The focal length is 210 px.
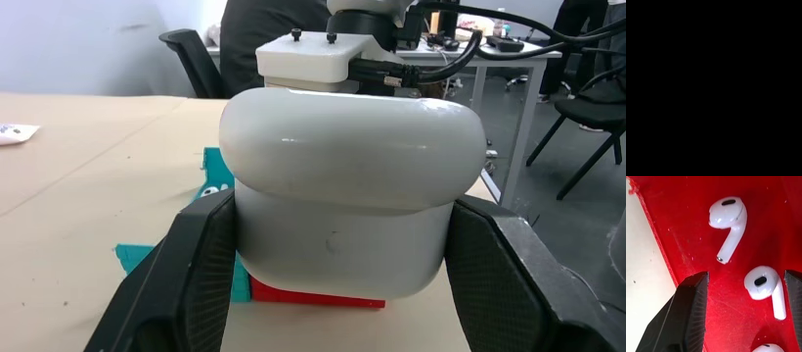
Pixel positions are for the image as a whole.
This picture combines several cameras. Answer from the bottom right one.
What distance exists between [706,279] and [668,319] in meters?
0.029

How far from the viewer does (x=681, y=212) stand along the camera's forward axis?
0.113 metres

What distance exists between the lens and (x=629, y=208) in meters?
0.116

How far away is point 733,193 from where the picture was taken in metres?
0.109

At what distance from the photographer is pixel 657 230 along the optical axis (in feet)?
0.383

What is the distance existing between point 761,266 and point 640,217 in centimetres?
7.1

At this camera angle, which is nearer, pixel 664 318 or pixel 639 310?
pixel 664 318

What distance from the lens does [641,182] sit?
10.9cm

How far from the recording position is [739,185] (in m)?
0.108

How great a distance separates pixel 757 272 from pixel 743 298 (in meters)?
0.022

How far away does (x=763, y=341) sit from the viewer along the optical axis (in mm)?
121

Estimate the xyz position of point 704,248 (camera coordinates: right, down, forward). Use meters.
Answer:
(-0.005, -0.008, 0.116)

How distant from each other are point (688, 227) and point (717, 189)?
0.084 feet

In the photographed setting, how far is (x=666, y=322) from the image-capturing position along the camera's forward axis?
67 mm

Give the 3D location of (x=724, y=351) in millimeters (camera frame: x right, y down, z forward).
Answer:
(6, 52, 124)

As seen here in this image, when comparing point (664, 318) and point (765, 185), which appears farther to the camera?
point (765, 185)

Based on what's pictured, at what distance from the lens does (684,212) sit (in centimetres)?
11.3

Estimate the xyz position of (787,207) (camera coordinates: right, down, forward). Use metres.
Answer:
(0.040, -0.031, 0.107)

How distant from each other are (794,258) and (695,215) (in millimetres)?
60

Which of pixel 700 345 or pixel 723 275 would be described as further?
pixel 723 275
